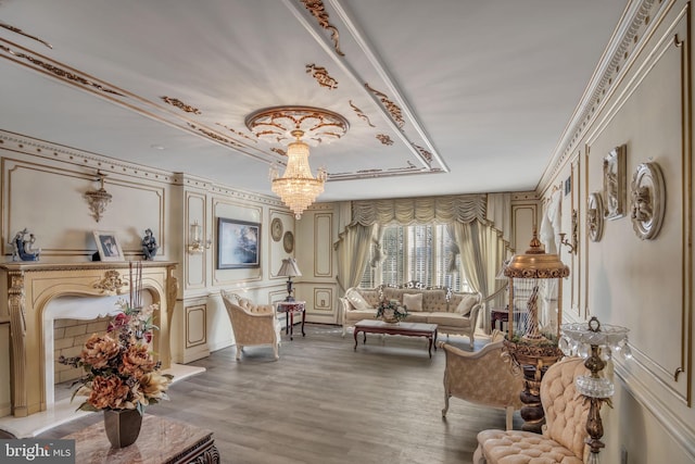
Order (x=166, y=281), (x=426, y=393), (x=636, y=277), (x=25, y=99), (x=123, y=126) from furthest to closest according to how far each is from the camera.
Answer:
(x=166, y=281), (x=426, y=393), (x=123, y=126), (x=25, y=99), (x=636, y=277)

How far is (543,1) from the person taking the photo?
5.22 ft

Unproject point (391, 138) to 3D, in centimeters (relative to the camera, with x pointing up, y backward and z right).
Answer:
(92, -366, 43)

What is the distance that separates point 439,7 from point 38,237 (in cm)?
435

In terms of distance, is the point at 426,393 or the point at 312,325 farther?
the point at 312,325

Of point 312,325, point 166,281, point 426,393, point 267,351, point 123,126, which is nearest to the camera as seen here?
point 123,126

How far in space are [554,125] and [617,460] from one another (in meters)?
2.47

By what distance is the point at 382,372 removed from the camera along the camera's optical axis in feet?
16.3

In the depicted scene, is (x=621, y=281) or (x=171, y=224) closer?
(x=621, y=281)

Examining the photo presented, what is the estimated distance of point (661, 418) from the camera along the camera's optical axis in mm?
1492

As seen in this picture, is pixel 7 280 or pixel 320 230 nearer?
pixel 7 280

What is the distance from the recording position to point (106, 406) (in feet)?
5.86

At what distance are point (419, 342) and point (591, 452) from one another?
4842 millimetres

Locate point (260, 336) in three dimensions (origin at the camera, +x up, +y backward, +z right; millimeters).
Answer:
(-1574, -5598, -1320)

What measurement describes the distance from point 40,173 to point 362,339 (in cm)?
522

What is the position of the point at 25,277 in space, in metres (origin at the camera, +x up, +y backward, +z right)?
(-0.44, -3.55, -3.09)

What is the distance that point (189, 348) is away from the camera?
547cm

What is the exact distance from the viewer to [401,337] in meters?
6.97

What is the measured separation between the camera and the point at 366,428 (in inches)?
132

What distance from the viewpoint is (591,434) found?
176 cm

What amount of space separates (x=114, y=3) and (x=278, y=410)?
3533 mm

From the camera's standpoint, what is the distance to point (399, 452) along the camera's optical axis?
296 centimetres

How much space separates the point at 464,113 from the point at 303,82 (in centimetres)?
131
